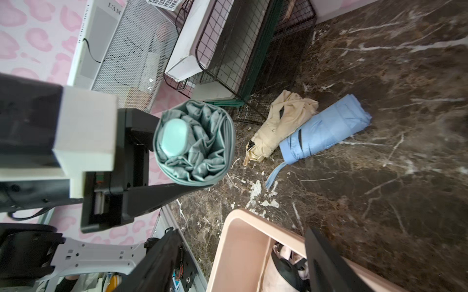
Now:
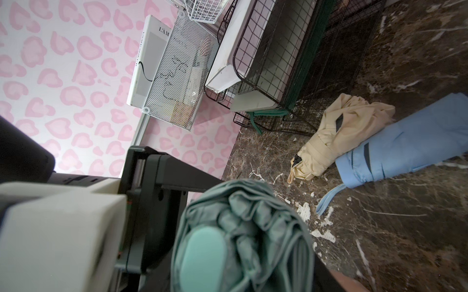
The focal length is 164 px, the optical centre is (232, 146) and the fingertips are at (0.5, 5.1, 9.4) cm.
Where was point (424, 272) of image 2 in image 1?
[330, 215]
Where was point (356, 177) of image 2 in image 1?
[293, 155]
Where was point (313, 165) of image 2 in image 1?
[263, 148]
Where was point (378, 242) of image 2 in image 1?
[306, 201]
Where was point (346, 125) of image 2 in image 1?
[286, 115]
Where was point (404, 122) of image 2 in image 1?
[322, 114]
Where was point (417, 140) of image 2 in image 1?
[328, 126]
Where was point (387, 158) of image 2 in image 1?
[312, 140]
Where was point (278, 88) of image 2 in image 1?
[235, 81]
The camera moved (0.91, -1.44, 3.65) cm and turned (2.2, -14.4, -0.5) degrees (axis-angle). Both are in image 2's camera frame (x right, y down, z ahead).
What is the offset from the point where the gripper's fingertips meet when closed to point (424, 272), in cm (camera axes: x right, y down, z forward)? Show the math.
Same point in image 1: (330, 215)
Lens distortion: small
With the camera's turn undone = (330, 215) rotated by (-2.2, 14.4, 0.5) degrees = (400, 240)
Disparity in y = 240 - 272 = -32 px
Pixels from centre = 240 - 146 = 94 px
Depth = (focal length · move down - pixels from centre · move ahead) / disparity = (164 · (-1.44) - 94 · 3.65) / (-32) = (-236.16 - 343.1) / (-32) = -579.26 / (-32) = 18.1 cm
Right of the camera ≈ 21.3 cm
Down from the camera ≈ 13.0 cm
Offset = (right, down, depth) - fingertips = (21.3, 13.0, 18.1) - (0.5, 5.1, 9.4) = (20.8, 7.9, 8.7) cm
Would closing now pinch that exact spot? no
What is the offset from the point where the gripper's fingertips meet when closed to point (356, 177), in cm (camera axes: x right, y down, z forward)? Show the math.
Same point in image 1: (293, 155)
Lens distortion: small, but non-square pixels can throw off triangulation
Estimated depth ≈ 25.6 cm
Right of the camera ≈ 19.4 cm
Down from the camera ≈ 4.5 cm
Offset = (right, down, depth) - fingertips = (19.4, 4.5, 25.6) - (0.5, 5.1, 9.4) = (18.9, -0.6, 16.2) cm
Would closing now pinch that exact spot? no
